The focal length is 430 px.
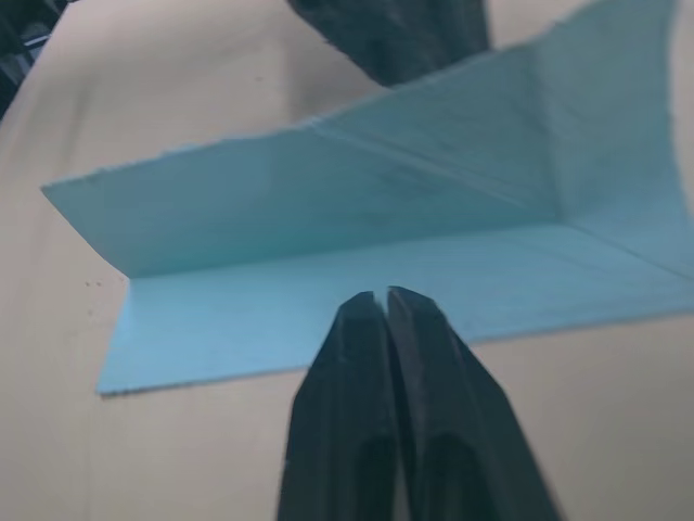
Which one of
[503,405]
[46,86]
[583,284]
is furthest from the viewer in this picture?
[46,86]

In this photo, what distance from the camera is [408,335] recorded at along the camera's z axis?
7.3cm

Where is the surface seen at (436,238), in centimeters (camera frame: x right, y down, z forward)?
(2.3, -0.5, 11.1)

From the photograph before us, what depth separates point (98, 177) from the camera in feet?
0.349

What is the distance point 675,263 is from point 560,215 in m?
0.026

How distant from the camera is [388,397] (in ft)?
0.206

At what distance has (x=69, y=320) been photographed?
0.135 m

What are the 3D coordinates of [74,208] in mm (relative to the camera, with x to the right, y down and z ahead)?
(-73, -13, 112)

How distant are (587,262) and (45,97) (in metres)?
0.274

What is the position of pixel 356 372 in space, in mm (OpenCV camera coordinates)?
(1, 18, 67)

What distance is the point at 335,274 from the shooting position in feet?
0.373

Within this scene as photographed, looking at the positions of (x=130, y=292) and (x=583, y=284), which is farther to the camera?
(x=130, y=292)

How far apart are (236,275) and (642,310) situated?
10.1 cm

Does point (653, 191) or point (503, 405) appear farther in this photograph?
point (653, 191)

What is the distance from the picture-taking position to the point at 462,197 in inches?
4.09

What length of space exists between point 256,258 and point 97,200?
0.044 meters

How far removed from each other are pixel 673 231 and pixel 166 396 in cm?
12.7

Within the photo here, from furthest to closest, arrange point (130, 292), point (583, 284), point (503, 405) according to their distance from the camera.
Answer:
point (130, 292)
point (583, 284)
point (503, 405)

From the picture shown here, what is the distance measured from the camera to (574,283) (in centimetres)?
9.6

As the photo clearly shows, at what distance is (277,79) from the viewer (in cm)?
18.5

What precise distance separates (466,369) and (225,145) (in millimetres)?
69

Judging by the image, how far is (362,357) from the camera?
0.226 feet

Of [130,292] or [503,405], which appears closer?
[503,405]
